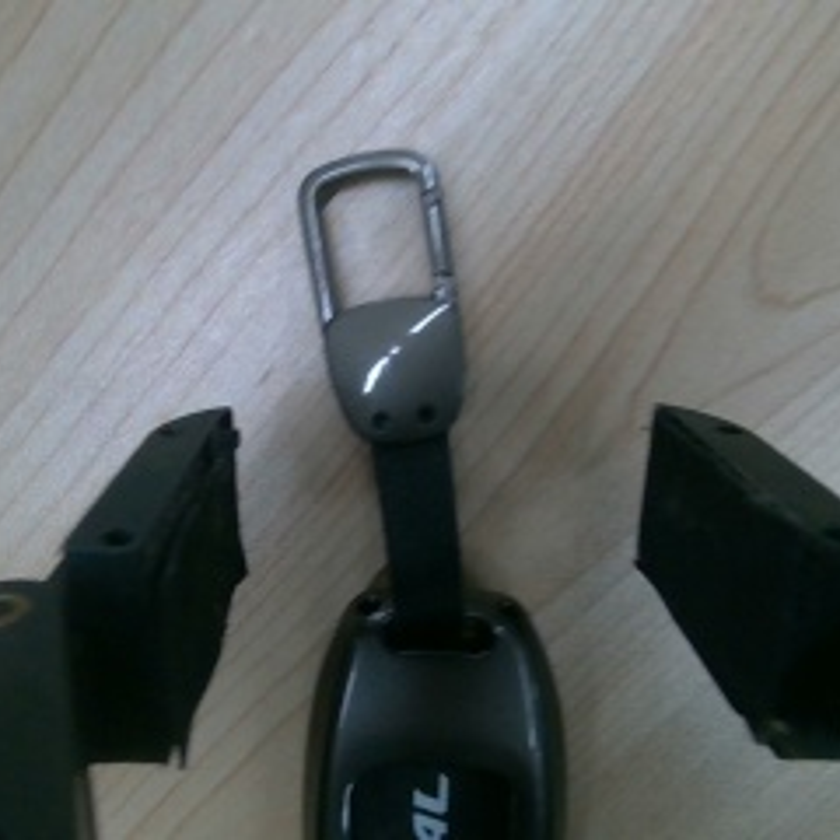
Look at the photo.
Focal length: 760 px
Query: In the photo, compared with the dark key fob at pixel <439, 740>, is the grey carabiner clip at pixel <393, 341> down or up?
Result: up
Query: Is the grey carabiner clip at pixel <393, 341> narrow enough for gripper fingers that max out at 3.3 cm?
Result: Yes
